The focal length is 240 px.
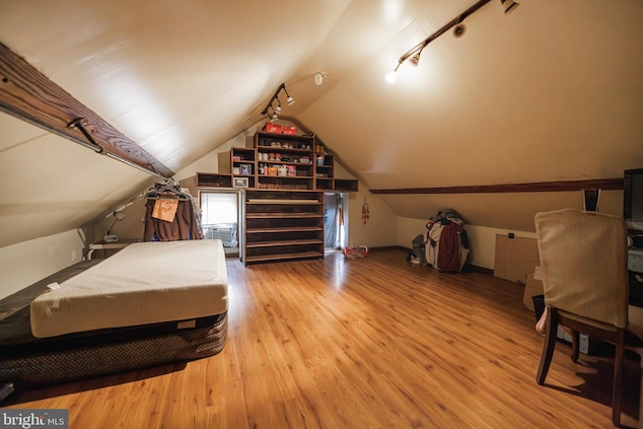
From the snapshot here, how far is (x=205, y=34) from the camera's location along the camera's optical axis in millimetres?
1055

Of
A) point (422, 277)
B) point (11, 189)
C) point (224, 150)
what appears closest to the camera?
point (11, 189)

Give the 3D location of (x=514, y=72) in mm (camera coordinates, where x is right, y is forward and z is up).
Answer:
(1508, 1896, 1109)

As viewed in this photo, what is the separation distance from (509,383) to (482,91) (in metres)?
2.28

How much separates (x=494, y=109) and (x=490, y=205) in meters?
1.71

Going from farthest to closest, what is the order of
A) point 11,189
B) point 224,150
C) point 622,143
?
point 224,150
point 622,143
point 11,189

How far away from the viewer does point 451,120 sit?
2595 mm

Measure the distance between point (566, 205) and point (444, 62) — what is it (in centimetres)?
211

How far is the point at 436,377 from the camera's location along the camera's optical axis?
1612mm

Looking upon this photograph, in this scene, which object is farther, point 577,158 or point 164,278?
point 577,158

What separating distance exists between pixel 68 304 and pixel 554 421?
110 inches

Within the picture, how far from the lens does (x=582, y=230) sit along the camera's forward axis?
4.45 feet

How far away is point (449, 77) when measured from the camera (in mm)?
2224

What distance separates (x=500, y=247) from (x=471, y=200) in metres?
0.86

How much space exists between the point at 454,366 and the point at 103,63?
252 centimetres

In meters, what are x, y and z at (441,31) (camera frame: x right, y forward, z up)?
(0.95, 1.92, 1.44)

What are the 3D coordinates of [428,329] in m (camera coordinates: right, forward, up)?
(0.99, 2.23, -1.06)

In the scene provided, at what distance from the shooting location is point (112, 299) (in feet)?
4.95

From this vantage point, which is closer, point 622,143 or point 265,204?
point 622,143

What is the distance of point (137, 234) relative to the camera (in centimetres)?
406

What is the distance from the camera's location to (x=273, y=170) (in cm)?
459

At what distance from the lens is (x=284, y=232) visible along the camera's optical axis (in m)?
5.03
